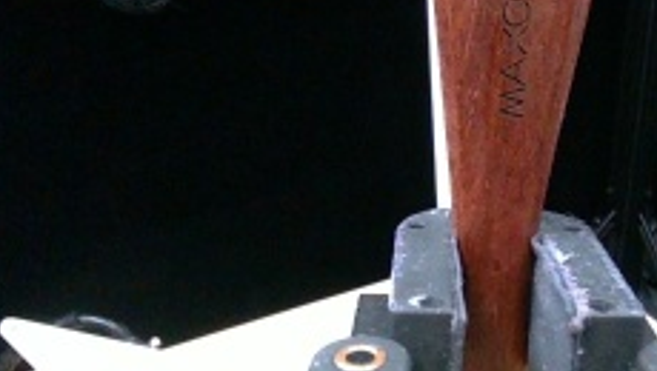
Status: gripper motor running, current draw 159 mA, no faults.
**Question:** I'd like the distance from the camera to the wooden handle seen at (518,55).
**Answer:** 0.078 metres

**Question:** how far is it pixel (224,172) to pixel (89,369)
**Answer:** 0.740 metres

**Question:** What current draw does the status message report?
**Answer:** The reported current draw is 159 mA.

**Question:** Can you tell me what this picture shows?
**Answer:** A reddish-brown wooden piece with dark lettering sits between two dark grey gripper jaws, with a white surface below and a black background.

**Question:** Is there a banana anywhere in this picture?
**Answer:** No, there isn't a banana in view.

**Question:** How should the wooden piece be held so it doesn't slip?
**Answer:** Firmly, by its flat sides.

**Question:** Who is nearer to the camera, pixel (224,172) or pixel (635,241)?
**Answer:** pixel (224,172)

